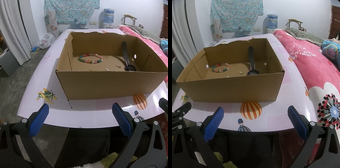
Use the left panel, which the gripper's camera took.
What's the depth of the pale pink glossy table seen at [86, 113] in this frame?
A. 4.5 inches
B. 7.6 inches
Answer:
B.
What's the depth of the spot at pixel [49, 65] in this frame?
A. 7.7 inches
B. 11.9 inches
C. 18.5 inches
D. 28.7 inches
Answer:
B.
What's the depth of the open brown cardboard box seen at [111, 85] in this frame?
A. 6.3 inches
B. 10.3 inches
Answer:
A.
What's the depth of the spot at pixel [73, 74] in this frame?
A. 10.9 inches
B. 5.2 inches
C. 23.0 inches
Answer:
B.
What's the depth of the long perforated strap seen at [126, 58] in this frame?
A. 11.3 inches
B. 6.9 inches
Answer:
A.
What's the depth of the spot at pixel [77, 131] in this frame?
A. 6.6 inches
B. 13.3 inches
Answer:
A.
